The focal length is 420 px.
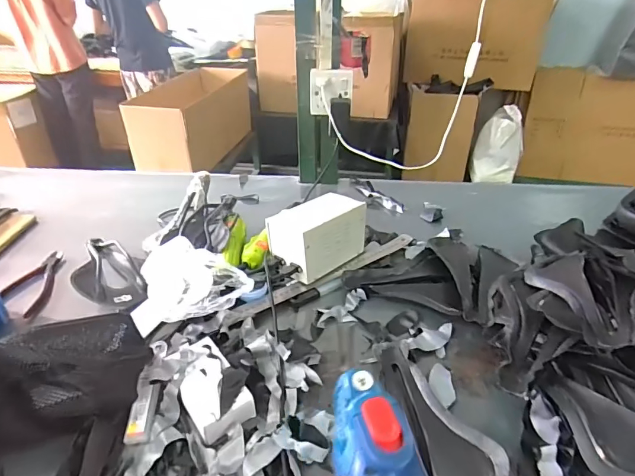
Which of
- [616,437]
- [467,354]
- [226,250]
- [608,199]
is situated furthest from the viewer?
[608,199]

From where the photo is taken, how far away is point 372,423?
18.8 centimetres

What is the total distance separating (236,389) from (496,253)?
52.7cm

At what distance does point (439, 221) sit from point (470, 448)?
0.527m

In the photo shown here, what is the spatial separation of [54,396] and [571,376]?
0.584 metres

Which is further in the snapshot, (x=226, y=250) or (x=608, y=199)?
(x=608, y=199)

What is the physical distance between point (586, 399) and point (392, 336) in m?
0.234

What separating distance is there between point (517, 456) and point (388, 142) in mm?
2395

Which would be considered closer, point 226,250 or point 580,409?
point 580,409

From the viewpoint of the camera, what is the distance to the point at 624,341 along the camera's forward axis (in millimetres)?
428

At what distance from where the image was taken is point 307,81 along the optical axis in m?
0.893

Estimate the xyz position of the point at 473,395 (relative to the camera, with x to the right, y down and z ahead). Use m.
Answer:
(0.196, 0.198, 0.522)

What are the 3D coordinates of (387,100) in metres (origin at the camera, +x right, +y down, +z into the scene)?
(0.448, -0.882, 2.673)

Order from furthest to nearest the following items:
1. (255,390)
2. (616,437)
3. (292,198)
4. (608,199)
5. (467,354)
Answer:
(292,198) > (608,199) > (467,354) > (255,390) > (616,437)

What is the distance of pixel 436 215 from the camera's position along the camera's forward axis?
0.868 m

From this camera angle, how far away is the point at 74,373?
447 mm

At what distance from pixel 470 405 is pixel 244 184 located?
735 mm

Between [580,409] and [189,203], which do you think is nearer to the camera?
[580,409]

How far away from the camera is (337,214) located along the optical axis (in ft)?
2.240

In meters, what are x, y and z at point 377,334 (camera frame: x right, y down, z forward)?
(0.085, 0.138, 0.595)

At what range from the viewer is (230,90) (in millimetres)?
2436

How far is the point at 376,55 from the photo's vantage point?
2587 mm

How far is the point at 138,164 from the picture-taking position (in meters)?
2.104
